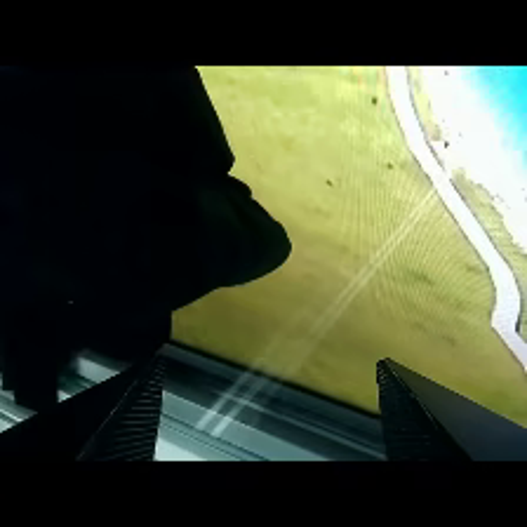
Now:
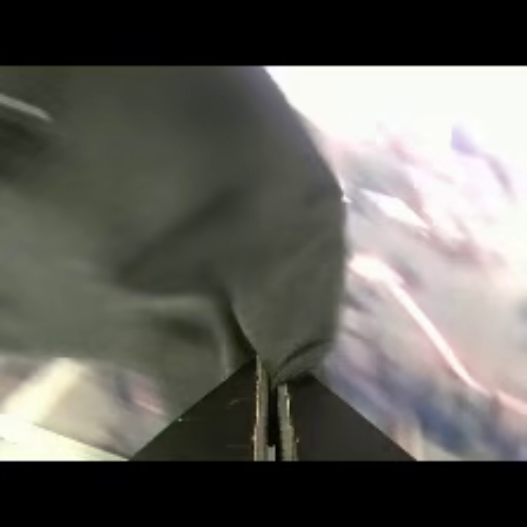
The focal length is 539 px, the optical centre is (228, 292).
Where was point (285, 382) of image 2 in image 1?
on the gripper
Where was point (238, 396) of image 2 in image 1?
on the gripper
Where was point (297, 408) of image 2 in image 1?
on the gripper
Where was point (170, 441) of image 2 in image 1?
on the gripper
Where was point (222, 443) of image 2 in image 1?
on the gripper
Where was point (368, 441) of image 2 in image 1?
on the gripper
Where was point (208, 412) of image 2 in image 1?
on the gripper
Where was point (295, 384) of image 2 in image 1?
on the gripper
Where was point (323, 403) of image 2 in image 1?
on the gripper
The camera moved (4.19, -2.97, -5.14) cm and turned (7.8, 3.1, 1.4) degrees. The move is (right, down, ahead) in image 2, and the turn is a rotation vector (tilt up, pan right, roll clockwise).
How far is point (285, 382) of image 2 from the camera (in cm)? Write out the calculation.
In image 1: it moves with the camera, so can't triangulate
Depth by eye ~ 14.4 cm
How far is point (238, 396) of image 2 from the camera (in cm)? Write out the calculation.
In image 1: it moves with the camera, so can't triangulate
Depth by eye ~ 13.1 cm
